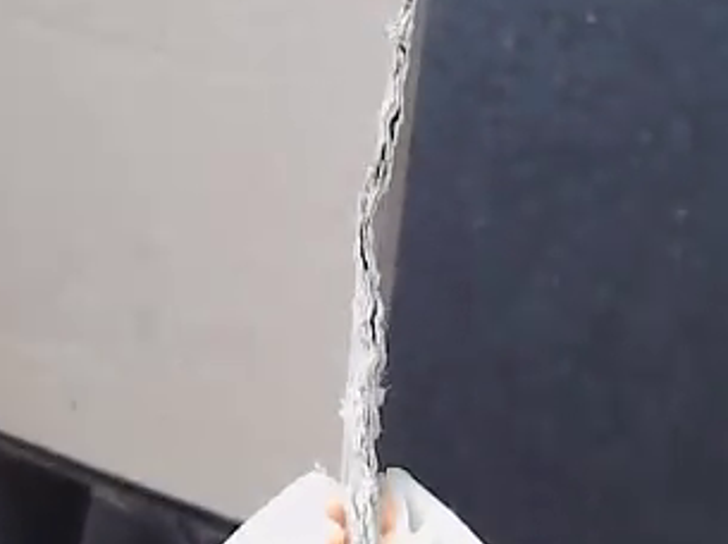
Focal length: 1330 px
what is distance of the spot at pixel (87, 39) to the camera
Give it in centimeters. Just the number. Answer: 20.0
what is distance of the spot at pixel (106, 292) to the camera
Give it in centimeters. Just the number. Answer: 21.6
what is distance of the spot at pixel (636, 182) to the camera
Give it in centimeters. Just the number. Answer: 30.5
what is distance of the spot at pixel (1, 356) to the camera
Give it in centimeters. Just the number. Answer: 22.6
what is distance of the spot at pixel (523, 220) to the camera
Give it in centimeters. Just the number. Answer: 30.8
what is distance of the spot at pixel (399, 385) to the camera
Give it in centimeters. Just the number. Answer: 30.9
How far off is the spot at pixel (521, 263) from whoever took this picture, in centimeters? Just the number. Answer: 30.7
